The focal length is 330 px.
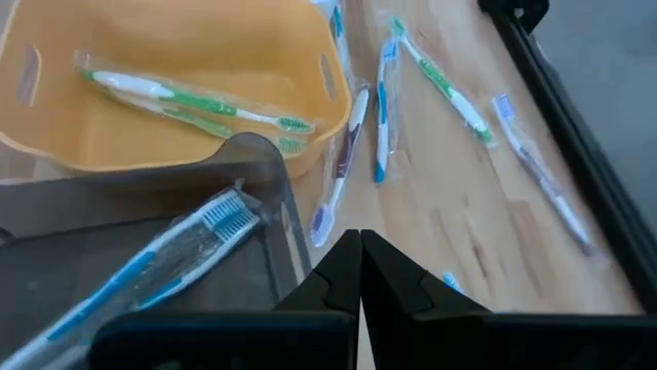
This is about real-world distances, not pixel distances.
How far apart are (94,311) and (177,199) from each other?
83 mm

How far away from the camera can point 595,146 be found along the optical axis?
1.167 feet

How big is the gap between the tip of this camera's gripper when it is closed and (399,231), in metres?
0.177

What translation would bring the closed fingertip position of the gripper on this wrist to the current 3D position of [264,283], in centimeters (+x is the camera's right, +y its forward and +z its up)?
(-5.5, 12.5, -4.9)

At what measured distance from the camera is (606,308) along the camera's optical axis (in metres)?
0.285

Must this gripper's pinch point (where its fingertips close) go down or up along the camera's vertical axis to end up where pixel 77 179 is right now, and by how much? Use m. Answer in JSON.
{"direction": "up", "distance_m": 0.023}

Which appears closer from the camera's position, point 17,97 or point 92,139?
point 17,97

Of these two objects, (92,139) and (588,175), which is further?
(588,175)

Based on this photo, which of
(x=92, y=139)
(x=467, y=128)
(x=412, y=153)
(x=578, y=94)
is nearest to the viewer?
(x=92, y=139)

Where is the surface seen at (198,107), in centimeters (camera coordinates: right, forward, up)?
(-10.4, 26.7, 6.3)

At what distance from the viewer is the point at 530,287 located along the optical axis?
279mm

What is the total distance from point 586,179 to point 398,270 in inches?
14.50

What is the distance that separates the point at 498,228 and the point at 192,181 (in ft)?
0.856

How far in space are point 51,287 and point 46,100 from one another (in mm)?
122

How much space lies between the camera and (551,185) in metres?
0.337

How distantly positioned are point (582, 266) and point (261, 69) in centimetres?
34.7

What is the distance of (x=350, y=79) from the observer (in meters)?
0.349

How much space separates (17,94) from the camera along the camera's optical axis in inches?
7.55

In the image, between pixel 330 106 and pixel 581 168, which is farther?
pixel 581 168

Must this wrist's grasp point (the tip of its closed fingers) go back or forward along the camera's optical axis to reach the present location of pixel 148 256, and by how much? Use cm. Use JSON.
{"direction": "forward", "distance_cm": 9.0}

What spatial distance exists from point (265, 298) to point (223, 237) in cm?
5.1

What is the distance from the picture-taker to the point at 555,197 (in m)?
0.329

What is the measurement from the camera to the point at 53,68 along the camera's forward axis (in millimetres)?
230

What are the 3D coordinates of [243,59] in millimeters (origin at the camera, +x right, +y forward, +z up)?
(-77, 305, 116)

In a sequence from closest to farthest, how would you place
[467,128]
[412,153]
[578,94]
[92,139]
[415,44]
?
[92,139] < [412,153] < [467,128] < [415,44] < [578,94]

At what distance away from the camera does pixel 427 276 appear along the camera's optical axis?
0.072 metres

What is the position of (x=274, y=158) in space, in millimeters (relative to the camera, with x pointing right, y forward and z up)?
(-31, 196, 16)
